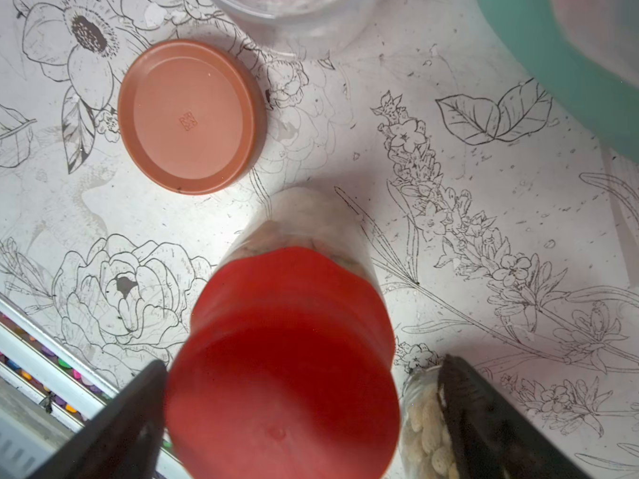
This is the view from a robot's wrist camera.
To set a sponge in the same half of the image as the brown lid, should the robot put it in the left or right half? left
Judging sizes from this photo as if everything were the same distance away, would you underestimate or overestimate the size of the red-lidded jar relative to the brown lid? overestimate
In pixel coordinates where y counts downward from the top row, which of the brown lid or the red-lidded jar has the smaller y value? the brown lid
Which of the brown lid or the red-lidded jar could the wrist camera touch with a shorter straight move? the red-lidded jar
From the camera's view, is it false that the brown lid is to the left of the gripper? no
